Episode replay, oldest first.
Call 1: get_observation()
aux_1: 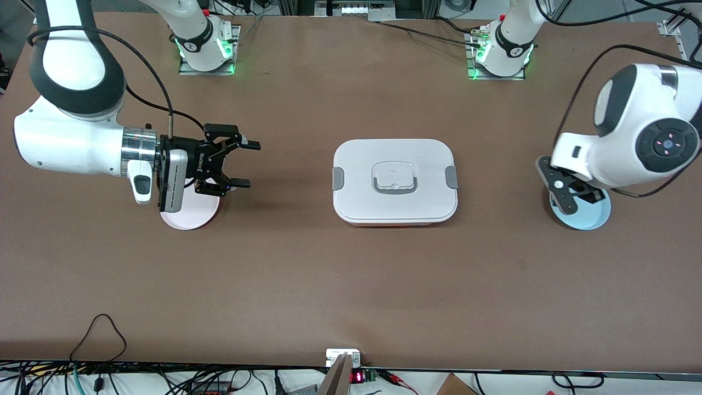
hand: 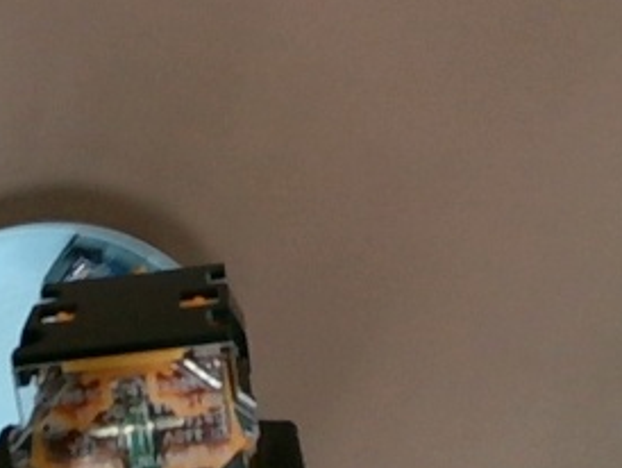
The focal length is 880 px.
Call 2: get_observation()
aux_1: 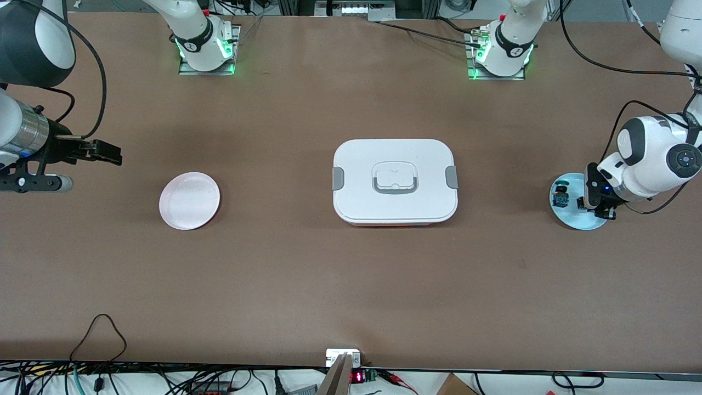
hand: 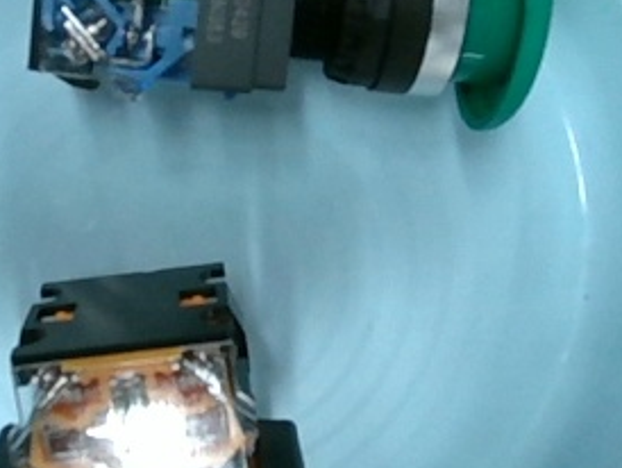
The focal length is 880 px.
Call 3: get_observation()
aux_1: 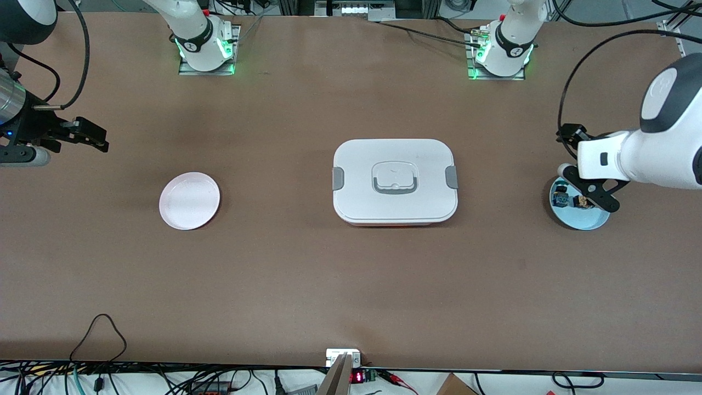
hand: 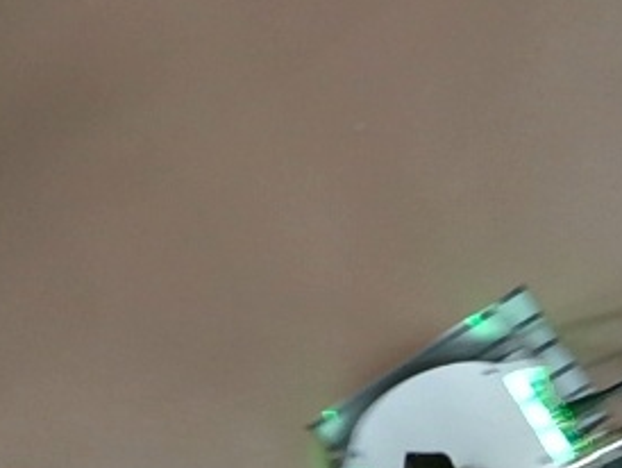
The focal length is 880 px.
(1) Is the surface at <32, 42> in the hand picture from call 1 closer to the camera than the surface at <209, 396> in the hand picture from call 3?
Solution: yes
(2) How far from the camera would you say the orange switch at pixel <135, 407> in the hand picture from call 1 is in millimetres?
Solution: 134
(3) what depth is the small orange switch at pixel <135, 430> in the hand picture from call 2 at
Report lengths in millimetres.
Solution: 136
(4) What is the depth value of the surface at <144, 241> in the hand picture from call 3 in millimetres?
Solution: 553
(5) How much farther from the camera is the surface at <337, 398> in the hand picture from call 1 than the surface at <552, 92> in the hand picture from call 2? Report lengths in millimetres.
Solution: 371
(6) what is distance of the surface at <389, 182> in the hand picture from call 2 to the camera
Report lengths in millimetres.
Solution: 171
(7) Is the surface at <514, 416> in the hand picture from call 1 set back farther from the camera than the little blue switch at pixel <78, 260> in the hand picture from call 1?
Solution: yes
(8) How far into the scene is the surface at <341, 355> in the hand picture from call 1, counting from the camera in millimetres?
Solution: 522
